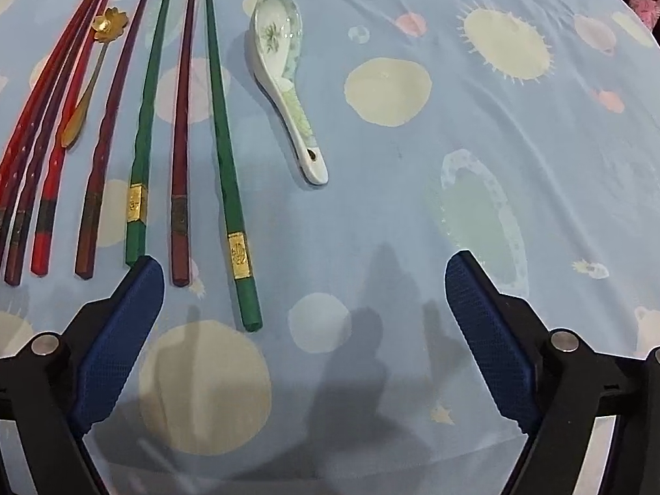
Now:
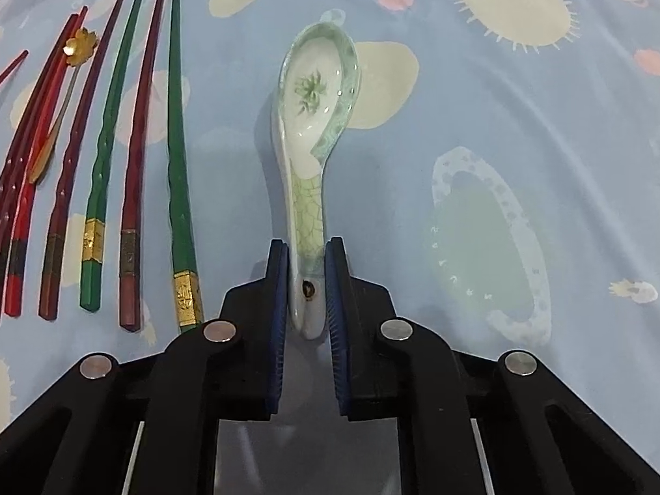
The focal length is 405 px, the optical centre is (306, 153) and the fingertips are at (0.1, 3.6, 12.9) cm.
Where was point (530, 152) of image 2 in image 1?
[514, 158]
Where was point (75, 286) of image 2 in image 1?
[118, 245]
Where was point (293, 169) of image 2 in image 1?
[332, 153]
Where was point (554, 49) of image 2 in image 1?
[535, 83]
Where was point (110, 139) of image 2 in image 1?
[150, 114]
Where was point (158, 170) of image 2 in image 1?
[203, 145]
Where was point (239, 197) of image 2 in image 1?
[279, 172]
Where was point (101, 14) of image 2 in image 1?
out of view
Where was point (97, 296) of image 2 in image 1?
[142, 254]
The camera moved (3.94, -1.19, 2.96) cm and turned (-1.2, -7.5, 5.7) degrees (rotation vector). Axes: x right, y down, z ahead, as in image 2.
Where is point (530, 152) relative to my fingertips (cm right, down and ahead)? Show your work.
In image 1: (514, 158)
Lens distortion: significant, but it mostly cancels in the depth
Corrected for the turn = (514, 158) rotated by (1.2, 7.5, -5.7) degrees = (585, 124)
Disparity in x = 585 − 530 = 55 px
Pixels from centre = 585 − 306 = 279 px
Depth = (focal length × move right − pixels from centre × move ahead) ÷ disparity = (405 × 3.94 − 279 × 2.96) ÷ 55 = (1595.7 − 825.84) ÷ 55 = 769.86 ÷ 55 = 14.0 cm
Right of the camera ≈ 8.7 cm
Down from the camera ≈ 0.0 cm
From the fingertips = (right, down, depth) − fingertips = (8.7, 0.0, 14.0) − (0.1, 3.6, 12.9) = (8.6, -3.6, 1.1) cm
Between the fingers? no
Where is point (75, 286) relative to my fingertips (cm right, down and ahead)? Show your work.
In image 1: (118, 245)
Lens distortion: too large to triangulate
Depth by eye ≈ 14.6 cm
Right of the camera ≈ -9.9 cm
Down from the camera ≈ 5.7 cm
From the fingertips = (right, down, depth) − fingertips = (-9.9, 5.7, 14.6) − (0.1, 3.6, 12.9) = (-10.0, 2.1, 1.7) cm
Between the fingers? no
